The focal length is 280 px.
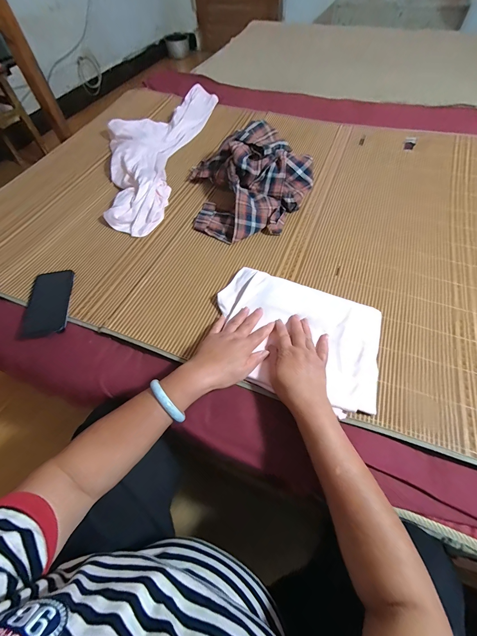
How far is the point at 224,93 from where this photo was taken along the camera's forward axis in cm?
106.0

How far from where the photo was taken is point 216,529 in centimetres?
66.6

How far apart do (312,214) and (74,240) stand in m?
0.594

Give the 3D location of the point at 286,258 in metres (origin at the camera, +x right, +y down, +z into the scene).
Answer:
(0.110, -0.135, 0.626)

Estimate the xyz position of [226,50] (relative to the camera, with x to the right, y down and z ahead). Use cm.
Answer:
(-6.2, -135.1, 139.0)

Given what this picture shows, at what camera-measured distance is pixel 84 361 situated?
0.506 metres

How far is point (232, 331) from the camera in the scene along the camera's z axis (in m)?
0.485

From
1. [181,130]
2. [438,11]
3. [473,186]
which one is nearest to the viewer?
[473,186]

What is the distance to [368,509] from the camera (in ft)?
1.005

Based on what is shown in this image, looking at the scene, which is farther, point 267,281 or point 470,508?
point 267,281

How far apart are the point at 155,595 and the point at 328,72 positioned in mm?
1942

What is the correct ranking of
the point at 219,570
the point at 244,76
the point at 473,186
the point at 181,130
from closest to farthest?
1. the point at 219,570
2. the point at 473,186
3. the point at 181,130
4. the point at 244,76

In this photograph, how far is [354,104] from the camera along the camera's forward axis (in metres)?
0.993

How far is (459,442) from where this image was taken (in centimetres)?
40.8

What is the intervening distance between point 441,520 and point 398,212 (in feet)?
2.182

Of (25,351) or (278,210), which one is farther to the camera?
(278,210)

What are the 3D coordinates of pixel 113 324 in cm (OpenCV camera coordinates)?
(-24.1, 1.2, 53.3)

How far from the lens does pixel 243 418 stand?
1.468 feet

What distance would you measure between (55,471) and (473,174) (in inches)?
45.36

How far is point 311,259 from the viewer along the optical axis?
2.048 ft

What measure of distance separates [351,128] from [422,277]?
640mm

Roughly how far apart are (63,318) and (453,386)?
0.710m

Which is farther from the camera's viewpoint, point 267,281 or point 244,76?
point 244,76
